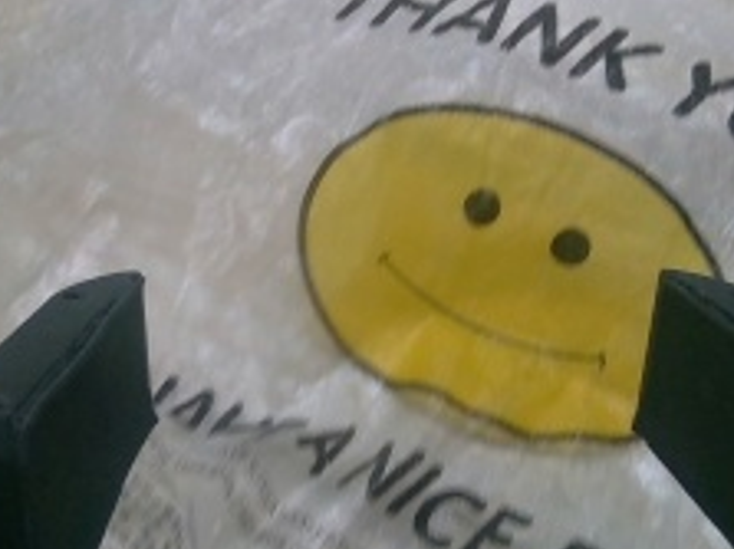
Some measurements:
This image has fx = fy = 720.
What's the camera's distance to the point at [195, 501]? Use cm.
approximately 14.3 centimetres
Range to the point at [215, 215]? Use cm.
approximately 17.8 centimetres
The point at [172, 228] is how far from the camera? Use cm.
approximately 17.6 centimetres
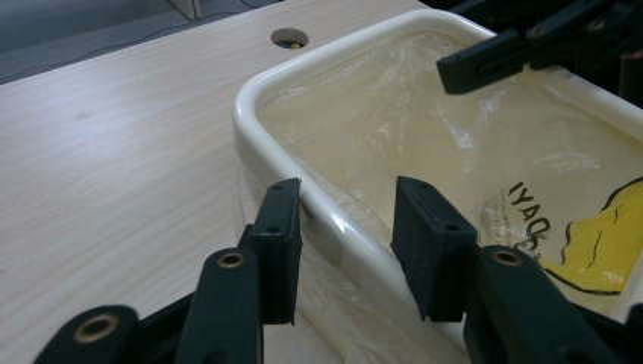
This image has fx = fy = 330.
What's the camera's distance to the point at [87, 40]? Use cm.
approximately 141.0 centimetres
Range to the point at [437, 338]? Use cm.
approximately 7.9 centimetres
The point at [428, 128] is how far from the camera? Use cm.
approximately 21.2 centimetres
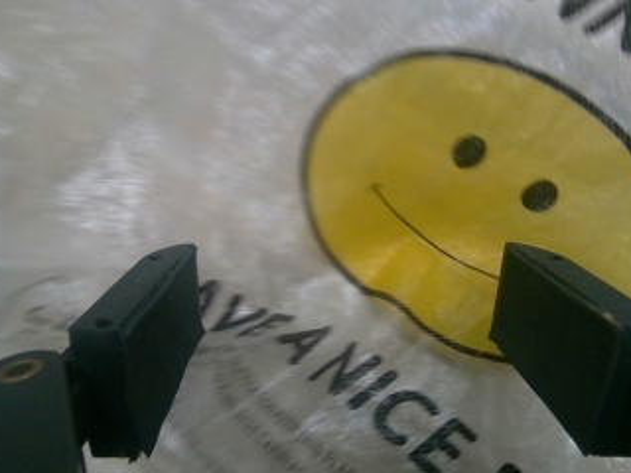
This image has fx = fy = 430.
What's the camera's distance to the point at [401, 93]? Use cm.
approximately 13.2 centimetres
Range to the point at [302, 146]? Use cm.
approximately 12.9 centimetres
The point at [217, 129] is how far from the camera? Use cm.
approximately 12.5 centimetres
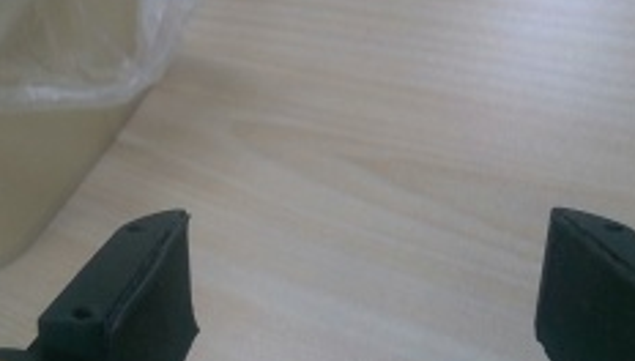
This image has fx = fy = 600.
What's the camera's distance to the point at [195, 181]? Use cm.
approximately 21.5 centimetres
Range to the point at [335, 359]? Use cm.
approximately 16.4 centimetres
The point at [165, 288] is how far from the camera? Use cm.
approximately 8.6 centimetres
